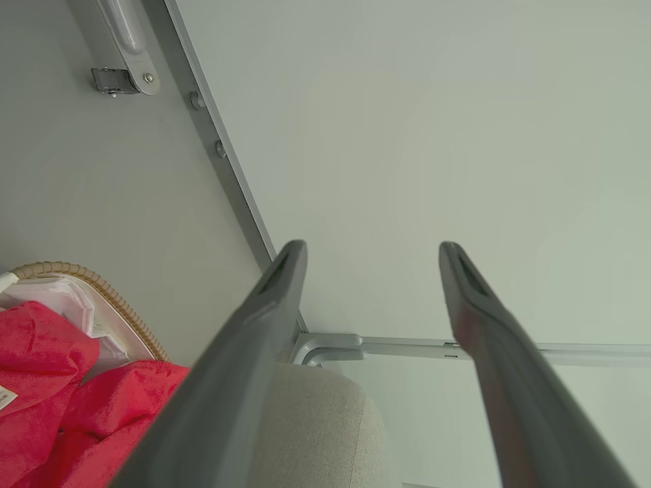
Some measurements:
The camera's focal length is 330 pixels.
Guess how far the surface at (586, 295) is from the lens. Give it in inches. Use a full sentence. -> Looking through the camera, the surface at (586, 295) is about 25.3 in away.
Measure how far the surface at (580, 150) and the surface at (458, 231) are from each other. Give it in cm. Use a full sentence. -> A straight line from the surface at (580, 150) to the surface at (458, 231) would be 24.9 cm long.
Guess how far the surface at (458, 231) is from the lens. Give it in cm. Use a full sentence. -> The surface at (458, 231) appears at a camera distance of 63.9 cm.
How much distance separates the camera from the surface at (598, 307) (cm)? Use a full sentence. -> Along the camera's viewing axis, the surface at (598, 307) is 65.3 cm out.
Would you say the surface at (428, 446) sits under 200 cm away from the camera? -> Yes
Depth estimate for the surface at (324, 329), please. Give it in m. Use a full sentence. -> Looking through the camera, the surface at (324, 329) is about 0.943 m away.
